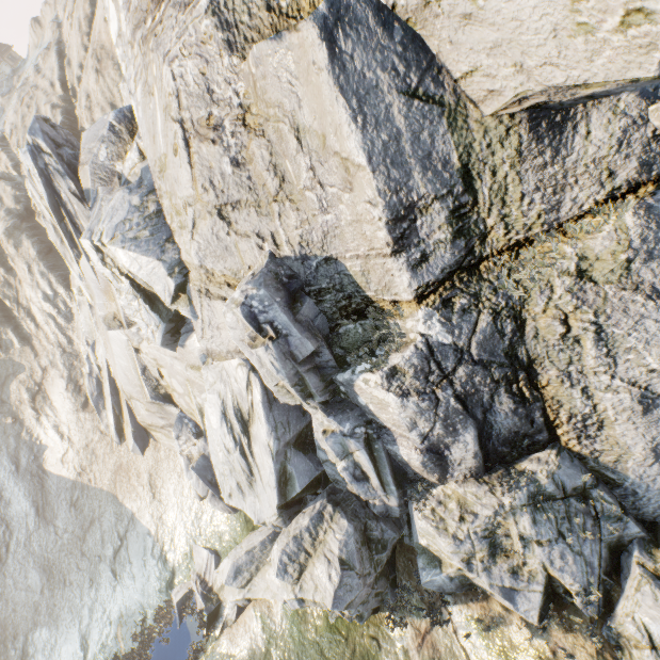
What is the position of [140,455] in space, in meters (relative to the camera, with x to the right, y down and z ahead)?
(-11.29, 7.49, 20.11)

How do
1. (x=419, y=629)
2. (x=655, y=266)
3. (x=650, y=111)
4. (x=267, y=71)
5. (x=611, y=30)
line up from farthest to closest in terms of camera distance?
(x=419, y=629)
(x=267, y=71)
(x=655, y=266)
(x=650, y=111)
(x=611, y=30)

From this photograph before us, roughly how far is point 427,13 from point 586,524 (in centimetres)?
1028

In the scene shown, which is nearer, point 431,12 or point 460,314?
point 431,12

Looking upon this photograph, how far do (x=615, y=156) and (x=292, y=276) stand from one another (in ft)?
21.6

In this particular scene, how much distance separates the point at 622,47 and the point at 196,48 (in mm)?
8096

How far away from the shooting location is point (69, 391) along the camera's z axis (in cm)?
2368

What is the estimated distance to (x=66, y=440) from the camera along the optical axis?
2324 centimetres

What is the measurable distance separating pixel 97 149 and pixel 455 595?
766 inches

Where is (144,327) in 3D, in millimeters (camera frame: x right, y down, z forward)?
(-7408, -78, 13536)

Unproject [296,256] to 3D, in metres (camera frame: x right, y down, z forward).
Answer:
(-0.85, -1.88, 8.74)

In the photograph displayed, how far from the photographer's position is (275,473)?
10531mm

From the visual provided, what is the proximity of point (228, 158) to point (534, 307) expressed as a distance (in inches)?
309

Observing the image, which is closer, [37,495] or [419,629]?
[419,629]

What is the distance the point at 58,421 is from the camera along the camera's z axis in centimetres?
2380

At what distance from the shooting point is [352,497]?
10.4 metres

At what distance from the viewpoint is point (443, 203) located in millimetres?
6466

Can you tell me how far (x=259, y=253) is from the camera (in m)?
9.23

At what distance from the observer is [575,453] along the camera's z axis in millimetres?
7990

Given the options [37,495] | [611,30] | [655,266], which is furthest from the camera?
[37,495]

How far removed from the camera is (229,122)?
8132 millimetres

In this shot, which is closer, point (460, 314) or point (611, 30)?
point (611, 30)

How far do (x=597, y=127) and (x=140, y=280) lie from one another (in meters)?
13.2
